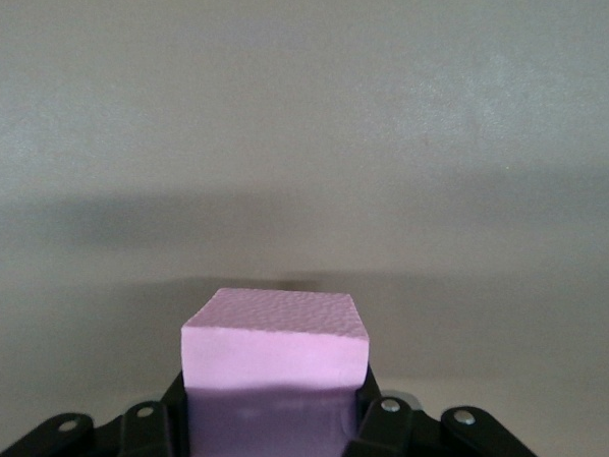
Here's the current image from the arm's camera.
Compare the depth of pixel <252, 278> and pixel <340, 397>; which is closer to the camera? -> Pixel <340, 397>.
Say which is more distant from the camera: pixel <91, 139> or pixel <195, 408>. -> Pixel <91, 139>.
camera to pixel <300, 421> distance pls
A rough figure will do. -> Around 12 cm.
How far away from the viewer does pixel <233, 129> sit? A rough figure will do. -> Around 21 cm.
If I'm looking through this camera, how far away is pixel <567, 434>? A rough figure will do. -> Around 24 cm.
